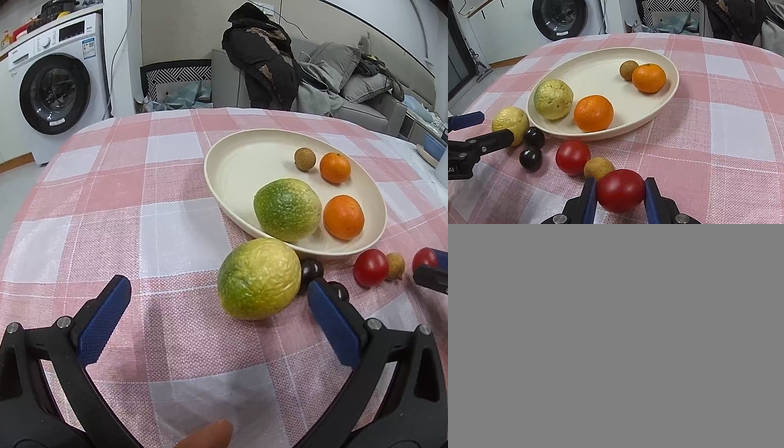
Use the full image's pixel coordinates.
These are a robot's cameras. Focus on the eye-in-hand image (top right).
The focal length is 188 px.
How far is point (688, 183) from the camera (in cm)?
14.3
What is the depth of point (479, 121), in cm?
21.7
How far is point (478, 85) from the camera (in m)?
1.693
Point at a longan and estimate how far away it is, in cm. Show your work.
Location: (599, 168)
Opposite edges: (585, 176), (608, 159)
Size in the image = √((608 - 585)² + (176 - 159)²) = 29 px
Physical size ≈ 2.3 cm
Distance from the camera = focal length × physical size / size in the image = 188 × 2.3 / 29 = 14.9 cm
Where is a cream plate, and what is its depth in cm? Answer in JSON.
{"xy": [599, 67], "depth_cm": 28.6}
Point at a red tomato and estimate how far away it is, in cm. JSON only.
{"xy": [620, 195], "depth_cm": 10.5}
